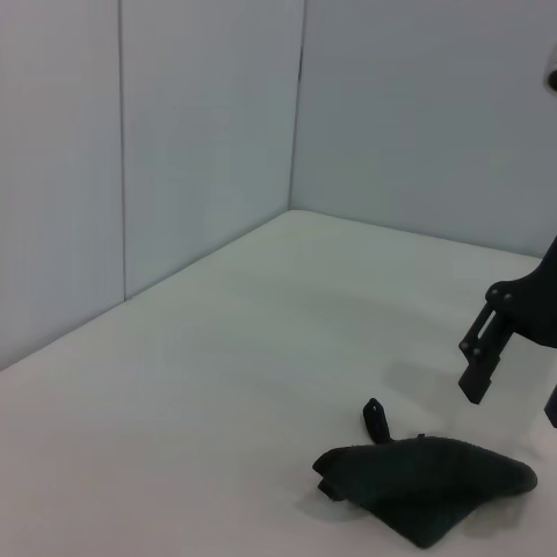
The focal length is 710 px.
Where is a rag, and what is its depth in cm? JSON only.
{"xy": [425, 484], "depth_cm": 42.8}
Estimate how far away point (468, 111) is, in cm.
87.1
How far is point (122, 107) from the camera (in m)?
0.628
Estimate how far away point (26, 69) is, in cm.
52.1
